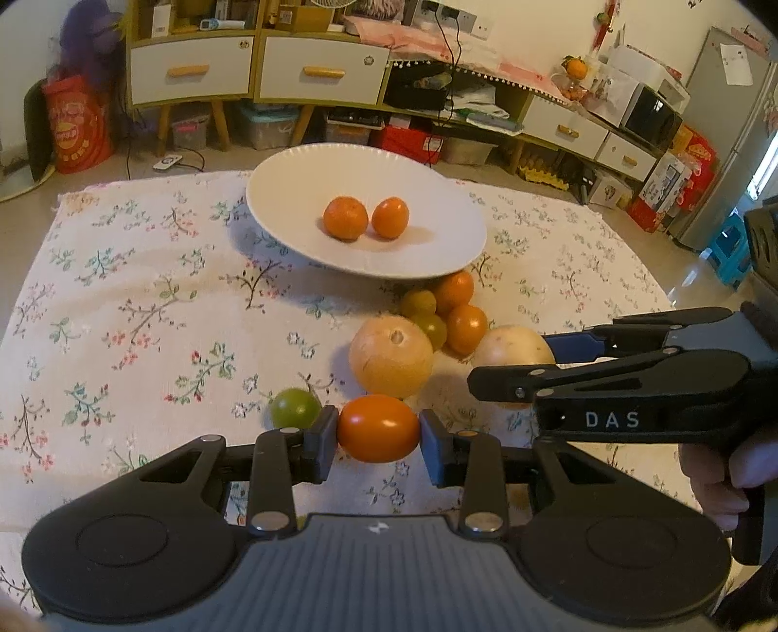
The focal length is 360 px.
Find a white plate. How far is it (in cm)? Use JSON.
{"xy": [273, 204], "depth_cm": 27.7}
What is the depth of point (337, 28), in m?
0.81
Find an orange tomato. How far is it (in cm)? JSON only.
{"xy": [378, 428], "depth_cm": 13.8}
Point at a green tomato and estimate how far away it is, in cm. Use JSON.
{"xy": [294, 407], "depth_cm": 18.8}
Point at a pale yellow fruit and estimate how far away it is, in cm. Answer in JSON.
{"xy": [511, 343], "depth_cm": 19.1}
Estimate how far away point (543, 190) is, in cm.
133.9
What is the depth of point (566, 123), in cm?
111.3
